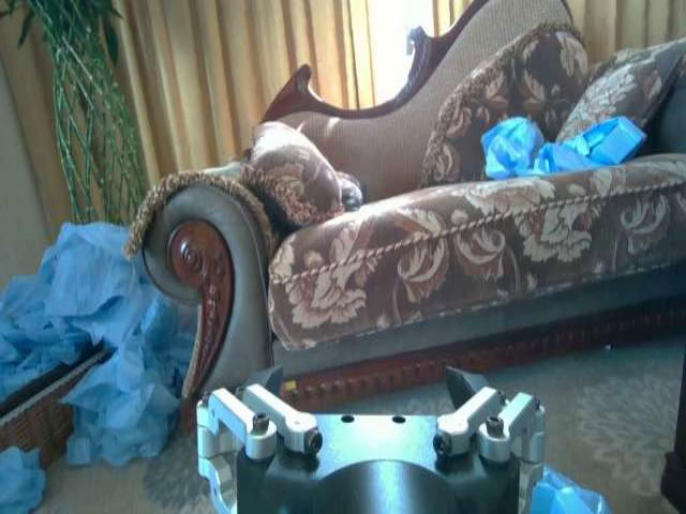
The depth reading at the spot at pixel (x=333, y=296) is 87.4 cm.
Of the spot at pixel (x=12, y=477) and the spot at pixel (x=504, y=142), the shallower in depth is the spot at pixel (x=12, y=477).
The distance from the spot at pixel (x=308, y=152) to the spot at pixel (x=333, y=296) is 39.1 cm.
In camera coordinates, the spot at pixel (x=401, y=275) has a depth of 88.1 cm.
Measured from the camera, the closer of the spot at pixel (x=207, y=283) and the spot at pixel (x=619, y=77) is the spot at pixel (x=207, y=283).
